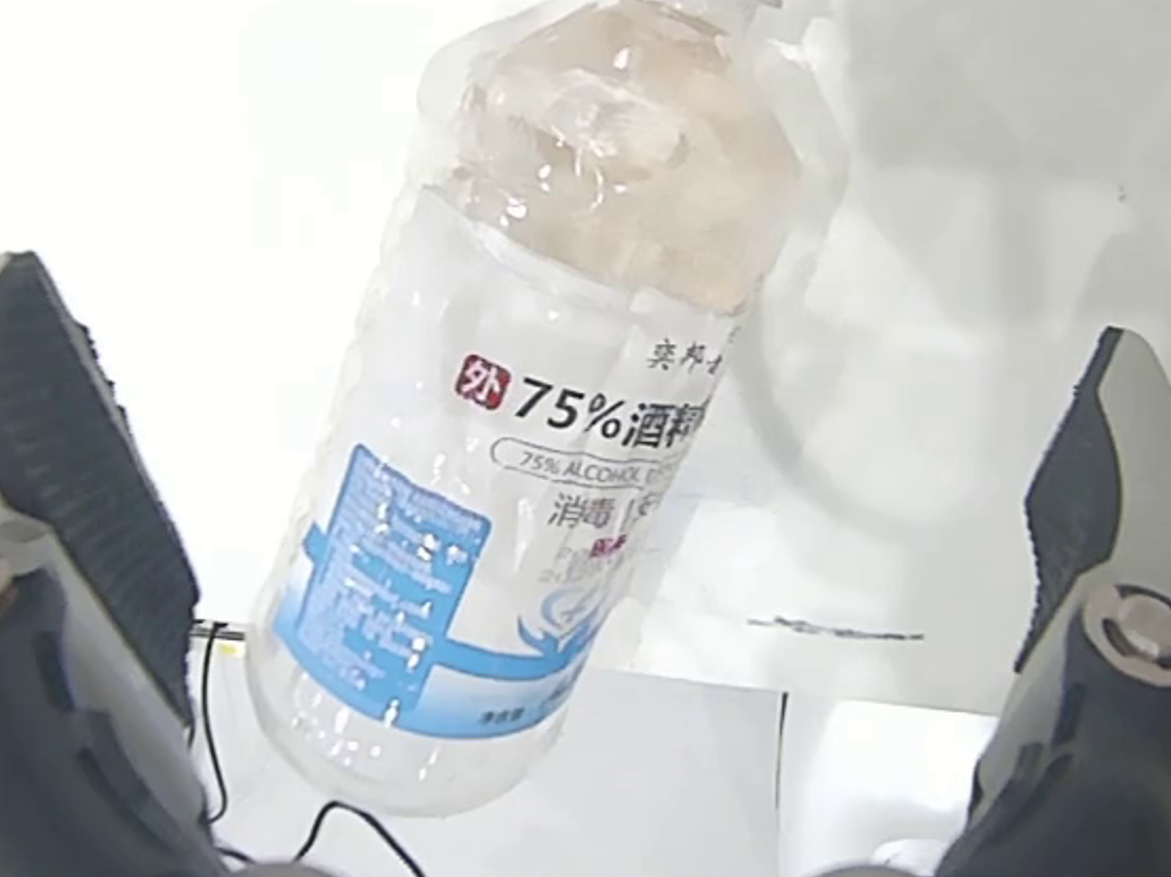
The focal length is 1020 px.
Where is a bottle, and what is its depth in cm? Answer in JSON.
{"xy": [595, 214], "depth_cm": 14.6}
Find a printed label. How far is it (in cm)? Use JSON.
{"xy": [521, 417], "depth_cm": 14.9}
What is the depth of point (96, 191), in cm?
23.8
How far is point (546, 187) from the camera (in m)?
0.146
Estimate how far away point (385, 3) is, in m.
0.205
